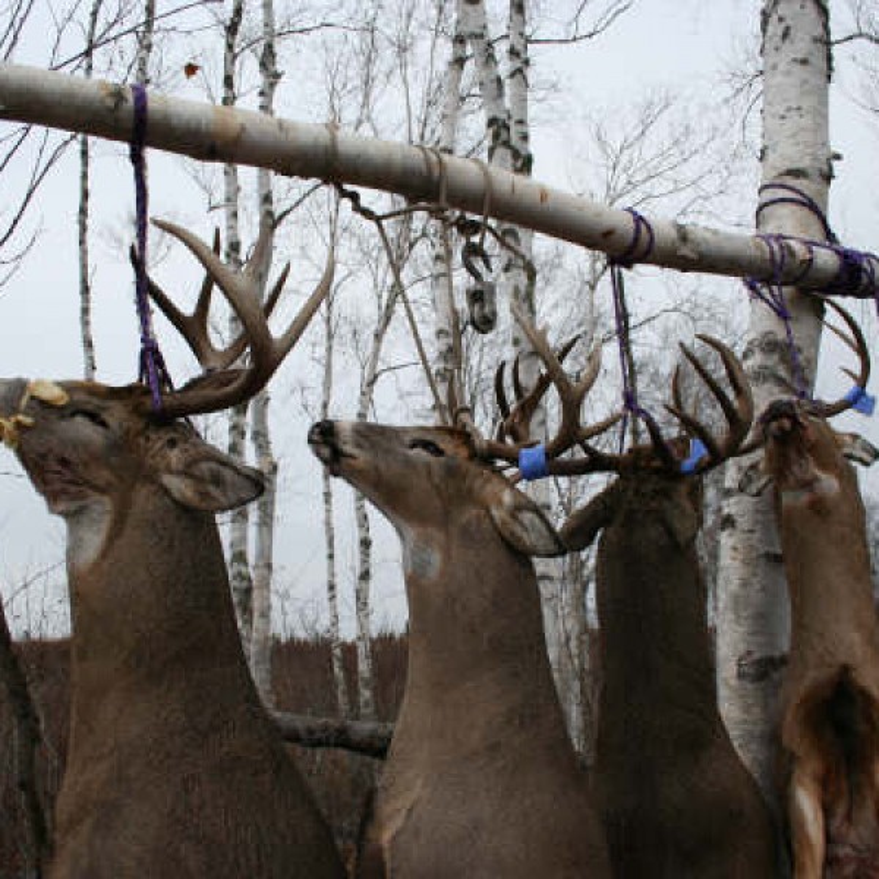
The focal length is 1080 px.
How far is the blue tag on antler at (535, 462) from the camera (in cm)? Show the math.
Opposite edges: (533, 445), (533, 480)
Physical size ~ 7.6 cm
Size in pixels = 480 - 445 = 35 px
Distance from the camera = focal length * physical size / size in pixels = 1080 * 7.6 / 35 = 234.5 cm
